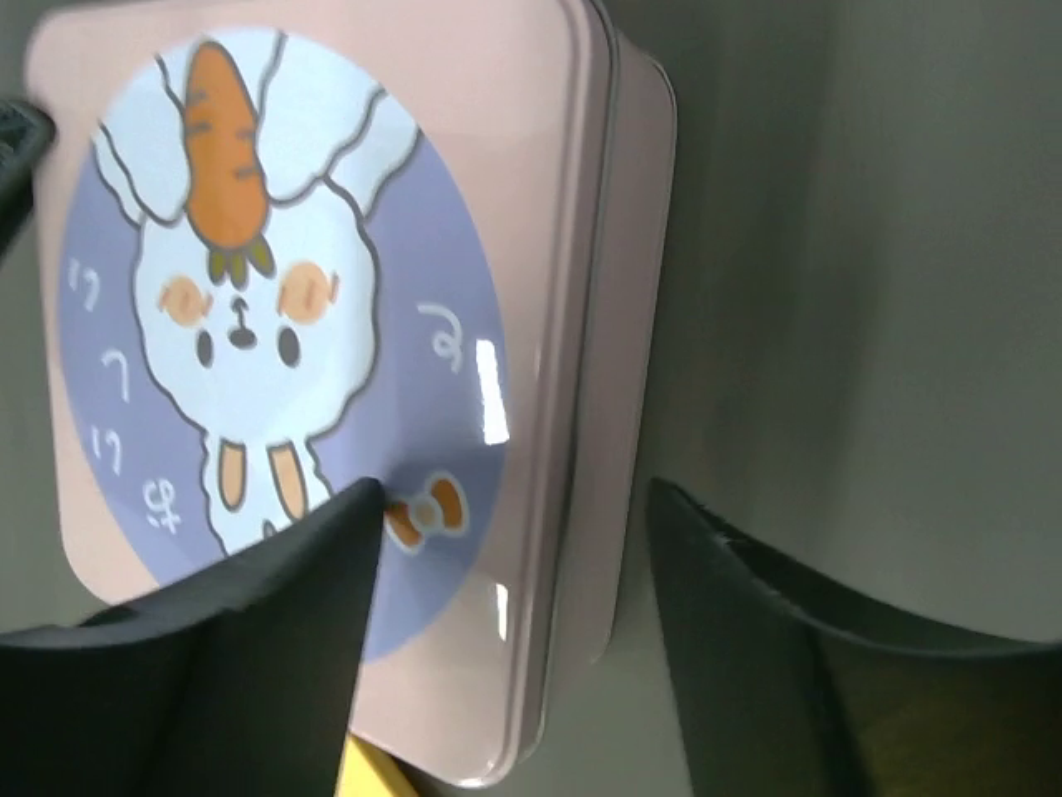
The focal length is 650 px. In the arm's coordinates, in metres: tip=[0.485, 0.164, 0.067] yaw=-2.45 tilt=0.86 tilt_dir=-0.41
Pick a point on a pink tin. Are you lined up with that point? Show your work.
Pink tin: at (352, 233)
Going straight down, the gripper lands at: (514, 492)
Error right in the image ≈ -0.030 m
Error up in the image ≈ 0.058 m
Image right, in the arm's axes = (cos(yaw), sin(yaw)) = (cos(-2.45), sin(-2.45)) = (-0.770, -0.638)
Image up, in the arm's axes = (-sin(yaw), cos(yaw)) = (0.638, -0.770)
Move = error right * image right + error up * image up = -0.030 * (-0.770, -0.638) + 0.058 * (0.638, -0.770) = (0.060, -0.026) m
Target = tip + move = (0.485, 0.164) + (0.060, -0.026) = (0.545, 0.138) m
Length of the move = sqrt(0.060^2 + (-0.026)^2) = 0.065 m
Lined up (within 0.02 m)? 0.065 >= 0.02, so no
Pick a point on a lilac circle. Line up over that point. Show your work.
Lilac circle: at (410, 427)
Going straight down, the gripper lands at: (514, 492)
Error right in the image ≈ -0.017 m
Error up in the image ≈ 0.015 m
Image right, in the arm's axes = (cos(yaw), sin(yaw)) = (cos(-2.45), sin(-2.45)) = (-0.770, -0.638)
Image up, in the arm's axes = (-sin(yaw), cos(yaw)) = (0.638, -0.770)
Move = error right * image right + error up * image up = -0.017 * (-0.770, -0.638) + 0.015 * (0.638, -0.770) = (0.023, -0.001) m
Target = tip + move = (0.485, 0.164) + (0.023, -0.001) = (0.508, 0.163) m
Length of the move = sqrt(0.023^2 + (-0.001)^2) = 0.023 m
Lined up already (within 0.02 m)? 0.023 >= 0.02, so no
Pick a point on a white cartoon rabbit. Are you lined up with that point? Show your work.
White cartoon rabbit: at (249, 153)
Going straight down, the gripper lands at: (514, 492)
Error right in the image ≈ -0.060 m
Error up in the image ≈ 0.077 m
Image right, in the arm's axes = (cos(yaw), sin(yaw)) = (cos(-2.45), sin(-2.45)) = (-0.770, -0.638)
Image up, in the arm's axes = (-sin(yaw), cos(yaw)) = (0.638, -0.770)
Move = error right * image right + error up * image up = -0.060 * (-0.770, -0.638) + 0.077 * (0.638, -0.770) = (0.095, -0.021) m
Target = tip + move = (0.485, 0.164) + (0.095, -0.021) = (0.580, 0.143) m
Length of the move = sqrt(0.095^2 + (-0.021)^2) = 0.097 m
Lined up (within 0.02 m)? 0.097 >= 0.02, so no
